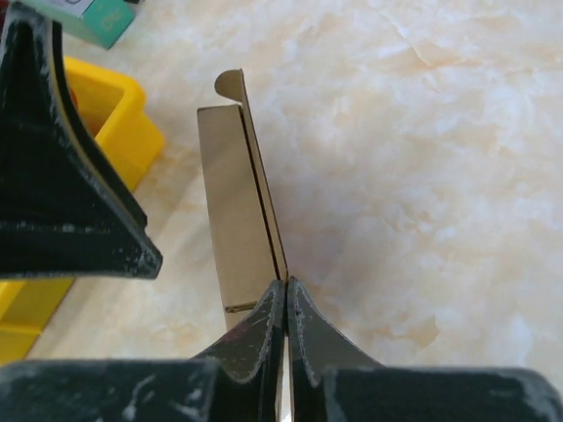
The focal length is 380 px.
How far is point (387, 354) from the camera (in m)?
0.232
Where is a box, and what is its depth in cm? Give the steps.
Location: (248, 249)
Edge pixels: (207, 202), (269, 192)
Apparent size = sqrt((269 - 207)^2 + (202 - 192)^2) = 63 px
Physical size ≈ 3.0 cm
Depth = focal length * physical size / apparent size = 380 * 3.0 / 63 = 18.1 cm
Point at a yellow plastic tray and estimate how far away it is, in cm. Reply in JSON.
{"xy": [20, 308], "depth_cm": 26.8}
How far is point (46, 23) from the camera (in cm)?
12.3
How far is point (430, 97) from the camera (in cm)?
28.4
